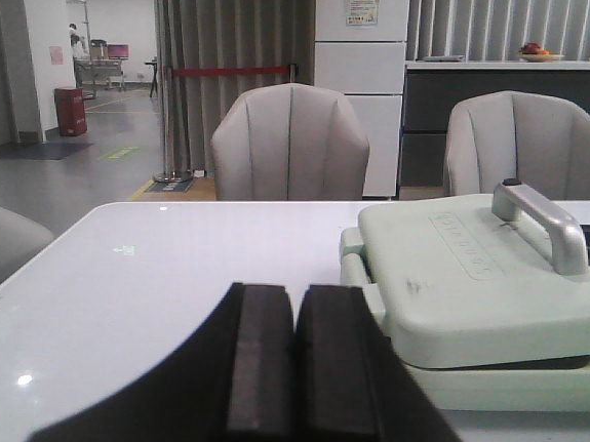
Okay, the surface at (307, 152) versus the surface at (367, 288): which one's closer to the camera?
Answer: The surface at (367, 288)
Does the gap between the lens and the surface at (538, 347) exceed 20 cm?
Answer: Yes
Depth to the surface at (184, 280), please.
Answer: 63.2 cm
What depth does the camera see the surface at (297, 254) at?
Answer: 70.9 cm
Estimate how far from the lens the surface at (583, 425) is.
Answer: 38.8 cm
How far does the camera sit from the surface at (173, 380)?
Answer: 7.8 cm
